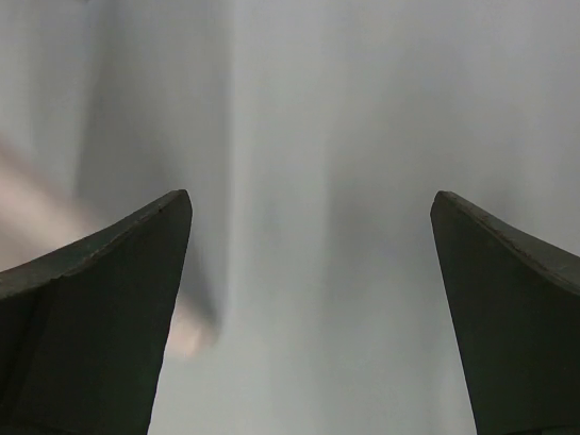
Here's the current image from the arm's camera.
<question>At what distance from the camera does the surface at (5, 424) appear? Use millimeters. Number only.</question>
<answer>65</answer>
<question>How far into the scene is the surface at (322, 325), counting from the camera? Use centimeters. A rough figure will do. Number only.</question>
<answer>24</answer>
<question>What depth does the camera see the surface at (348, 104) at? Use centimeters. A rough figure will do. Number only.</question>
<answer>24</answer>
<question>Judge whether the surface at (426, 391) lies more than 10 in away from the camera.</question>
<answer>No.</answer>
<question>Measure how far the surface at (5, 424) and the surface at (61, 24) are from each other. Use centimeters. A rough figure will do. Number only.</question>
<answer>40</answer>
